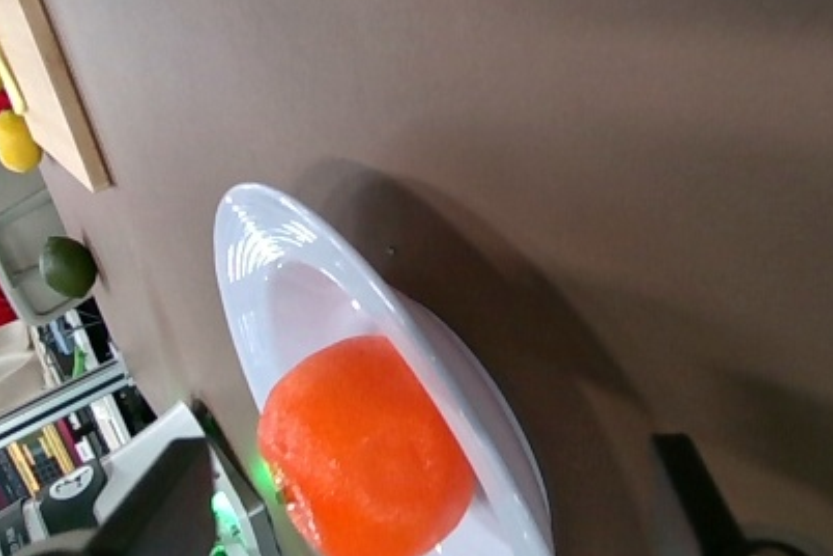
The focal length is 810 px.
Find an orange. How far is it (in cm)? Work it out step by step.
Location: (361, 453)
Edge pixels: (299, 363), (425, 553)
Size in pixels = √((425 - 299)² + (553 - 363)²) = 228 px
Physical size ≈ 7.0 cm
Depth = focal length · physical size / size in pixels = 810 · 7.0 / 228 = 24.9 cm
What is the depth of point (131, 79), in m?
0.483
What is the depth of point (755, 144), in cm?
13.5
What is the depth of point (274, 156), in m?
0.327
